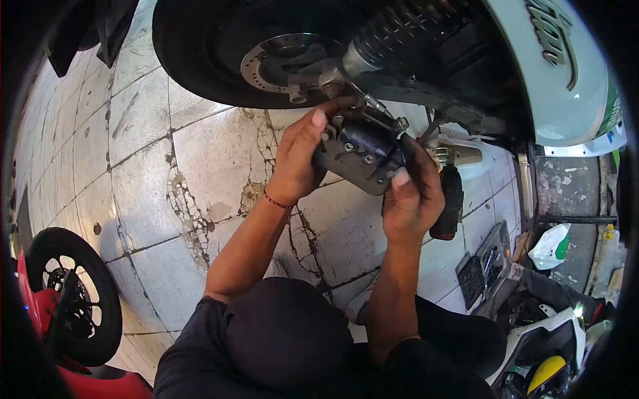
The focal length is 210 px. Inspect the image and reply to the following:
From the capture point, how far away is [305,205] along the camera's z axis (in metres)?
0.560

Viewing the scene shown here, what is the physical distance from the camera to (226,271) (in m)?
0.283

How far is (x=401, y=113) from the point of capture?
25.50 inches

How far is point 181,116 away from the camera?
0.477m

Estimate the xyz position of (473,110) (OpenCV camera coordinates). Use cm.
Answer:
(30.0, -17.0, 29.0)

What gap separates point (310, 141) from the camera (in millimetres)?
187

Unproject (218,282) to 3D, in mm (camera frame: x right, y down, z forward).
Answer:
(-164, 138, 281)

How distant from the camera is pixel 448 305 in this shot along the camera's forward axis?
711 millimetres

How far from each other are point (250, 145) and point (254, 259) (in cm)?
35.3

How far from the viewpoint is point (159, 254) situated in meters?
0.463

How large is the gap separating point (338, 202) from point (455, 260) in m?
0.592

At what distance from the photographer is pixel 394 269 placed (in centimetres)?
25.5

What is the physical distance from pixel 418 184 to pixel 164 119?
2.211 feet

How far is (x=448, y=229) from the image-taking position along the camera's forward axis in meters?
0.372

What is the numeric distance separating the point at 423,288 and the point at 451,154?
548mm

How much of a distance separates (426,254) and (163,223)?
2.920 feet

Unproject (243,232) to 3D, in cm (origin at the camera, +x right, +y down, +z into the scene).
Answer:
(-10.8, 5.0, 27.4)
